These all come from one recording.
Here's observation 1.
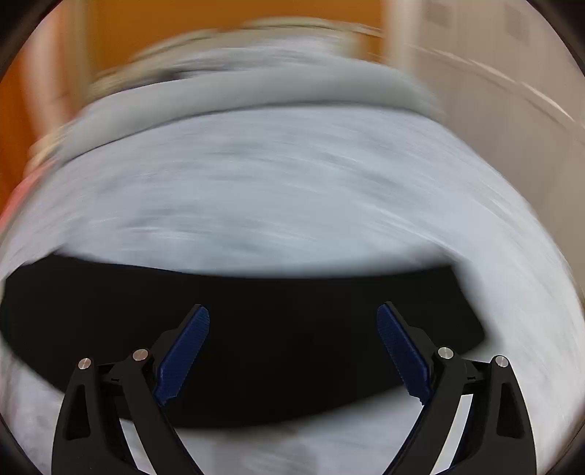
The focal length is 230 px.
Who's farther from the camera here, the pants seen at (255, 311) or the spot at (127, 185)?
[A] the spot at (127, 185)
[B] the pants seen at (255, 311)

[A] the spot at (127, 185)

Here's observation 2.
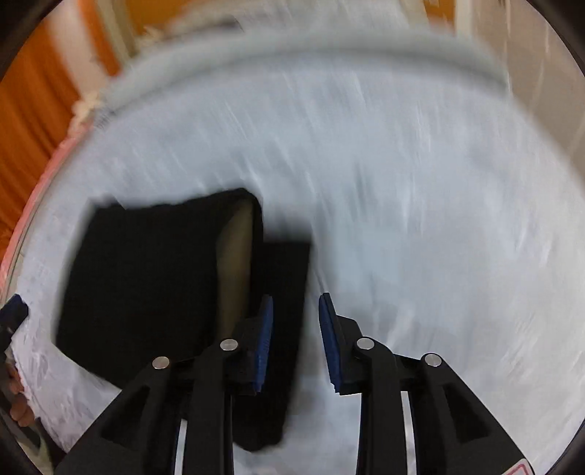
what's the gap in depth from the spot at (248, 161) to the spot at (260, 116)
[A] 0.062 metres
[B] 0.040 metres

[A] 0.062 metres

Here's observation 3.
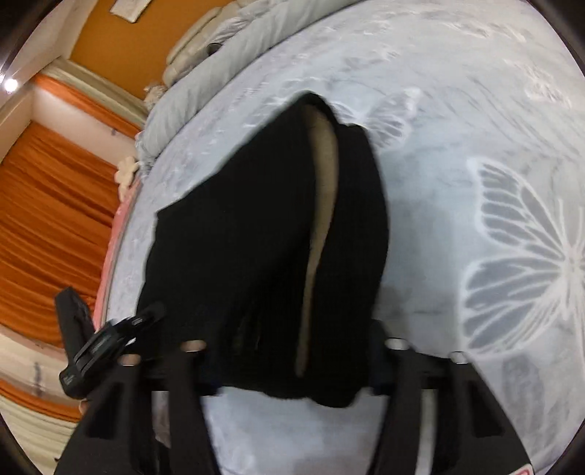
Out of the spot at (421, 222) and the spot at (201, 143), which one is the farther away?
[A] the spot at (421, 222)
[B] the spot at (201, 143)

[B] the spot at (201, 143)

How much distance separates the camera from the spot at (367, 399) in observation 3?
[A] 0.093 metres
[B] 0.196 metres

[A] 0.093 metres

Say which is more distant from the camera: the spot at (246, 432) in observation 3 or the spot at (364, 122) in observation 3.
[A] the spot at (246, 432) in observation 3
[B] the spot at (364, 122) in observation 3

[B] the spot at (364, 122) in observation 3

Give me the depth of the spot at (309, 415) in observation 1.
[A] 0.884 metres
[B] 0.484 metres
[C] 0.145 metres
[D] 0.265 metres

[C] 0.145 metres

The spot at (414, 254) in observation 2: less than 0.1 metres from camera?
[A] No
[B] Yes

[A] No

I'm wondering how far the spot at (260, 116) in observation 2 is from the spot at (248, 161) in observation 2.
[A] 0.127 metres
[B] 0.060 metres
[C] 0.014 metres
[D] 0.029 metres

[A] 0.127 metres

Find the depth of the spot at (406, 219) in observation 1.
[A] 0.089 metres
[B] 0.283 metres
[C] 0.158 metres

[B] 0.283 metres

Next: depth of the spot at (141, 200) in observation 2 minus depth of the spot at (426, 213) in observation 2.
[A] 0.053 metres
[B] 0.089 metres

[B] 0.089 metres

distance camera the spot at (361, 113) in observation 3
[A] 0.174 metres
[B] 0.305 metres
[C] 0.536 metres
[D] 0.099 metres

[A] 0.174 metres

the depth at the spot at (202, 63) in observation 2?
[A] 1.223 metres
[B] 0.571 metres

[B] 0.571 metres

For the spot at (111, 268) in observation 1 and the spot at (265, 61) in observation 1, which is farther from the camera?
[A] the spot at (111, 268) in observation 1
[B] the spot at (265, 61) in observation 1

[B] the spot at (265, 61) in observation 1

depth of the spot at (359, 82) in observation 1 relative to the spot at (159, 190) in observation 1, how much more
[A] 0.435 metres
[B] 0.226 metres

[B] 0.226 metres

